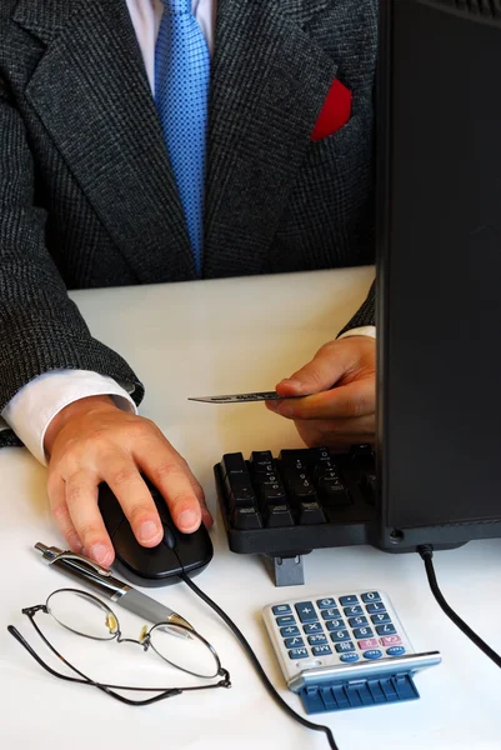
the black computer mouse @ (159, 555) depth from viewpoint = 0.904 meters
distance the eyeglasses @ (108, 629) to the silver calculator @ (345, 650) = 0.155 meters
the silver calculator @ (345, 650) distance to camera = 0.822 meters
the black keyboard @ (296, 500) depth (from camera) = 0.906 meters
the eyeglasses @ (108, 629) z-depth = 0.867 meters
distance between the black computer mouse @ (159, 555) and the black keyboard @ (296, 500) = 0.099 meters
